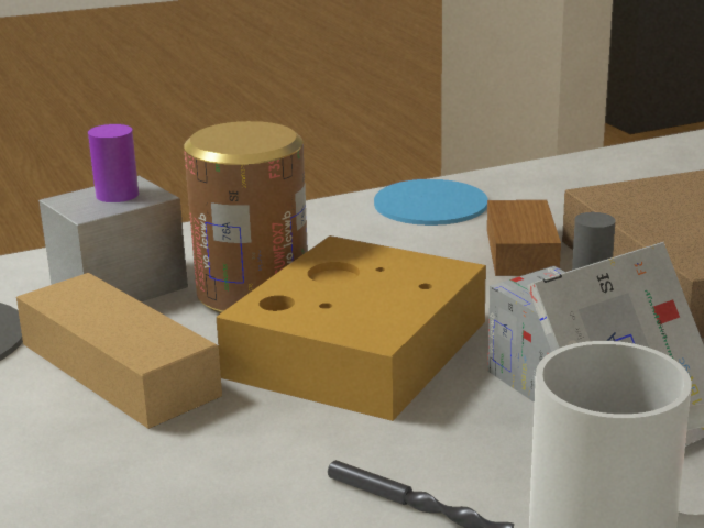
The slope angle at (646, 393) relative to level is 90 deg.
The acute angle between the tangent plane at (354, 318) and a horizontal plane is 0 deg.
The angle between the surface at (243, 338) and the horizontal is 90 deg.
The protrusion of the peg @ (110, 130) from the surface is 4 cm.
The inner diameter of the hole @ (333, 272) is 3 cm.
